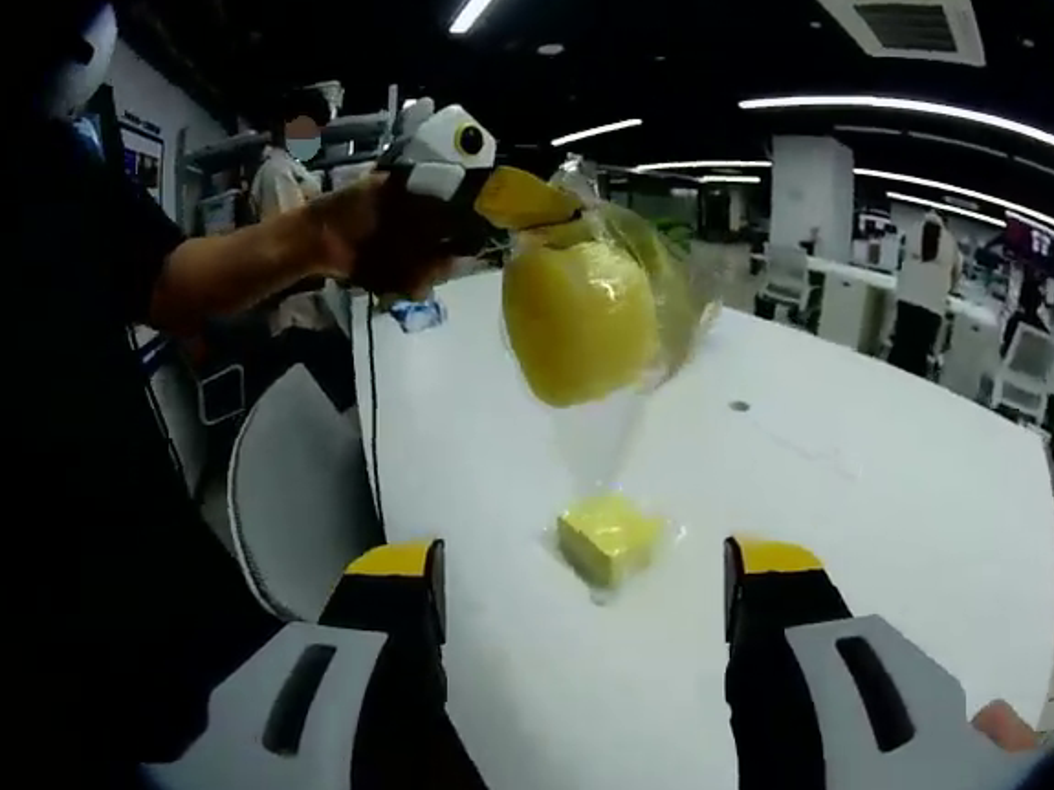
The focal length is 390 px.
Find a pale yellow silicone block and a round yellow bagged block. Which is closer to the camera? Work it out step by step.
Pale yellow silicone block: at (609, 539), depth ≈ 34.6 cm
Round yellow bagged block: at (576, 305), depth ≈ 14.7 cm
Depths: 14.7 < 34.6
Closer to the camera: round yellow bagged block
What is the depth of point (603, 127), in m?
4.673
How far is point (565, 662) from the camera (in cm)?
25.9
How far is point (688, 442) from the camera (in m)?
0.563
